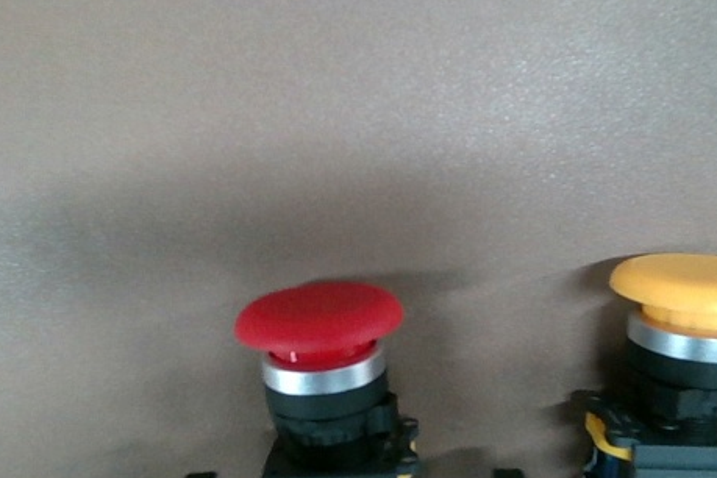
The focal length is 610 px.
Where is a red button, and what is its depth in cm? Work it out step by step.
Location: (316, 325)
Opposite edges: (235, 325), (397, 325)
Size in pixels = 397 - 235 = 162 px
Physical size: about 3.8 cm
Distance from the camera = focal length * physical size / size in pixels = 610 * 3.8 / 162 = 14.3 cm
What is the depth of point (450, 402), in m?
0.164
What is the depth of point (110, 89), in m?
0.151
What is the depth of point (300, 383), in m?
0.137
